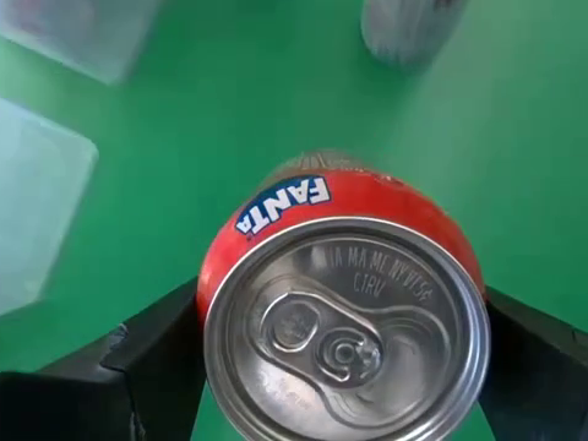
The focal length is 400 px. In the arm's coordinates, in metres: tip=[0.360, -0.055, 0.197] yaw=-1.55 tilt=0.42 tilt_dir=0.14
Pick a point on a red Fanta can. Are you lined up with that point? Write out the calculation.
Red Fanta can: pixel (343, 321)
Where the gripper would land: (335, 293)
Error right in the picture ≈ 0.001 m
Error up in the picture ≈ -0.001 m
Picture right, in the arm's axes = (cos(yaw), sin(yaw)) = (cos(-1.55), sin(-1.55)) = (0.021, -1.000)
Picture up, in the arm's axes = (-sin(yaw), cos(yaw)) = (1.000, 0.021)
Move = error right · picture right + error up · picture up = 0.001 · (0.021, -1.000) + (-0.001) · (1.000, 0.021) = (-0.001, -0.001) m
Target = tip + move = (0.360, -0.055) + (-0.001, -0.001) = (0.359, -0.056) m
Distance to move = √((-0.001)² + (-0.001)²) = 0.001 m
Lined up (within 0.02 m)? 0.001 < 0.02, so yes
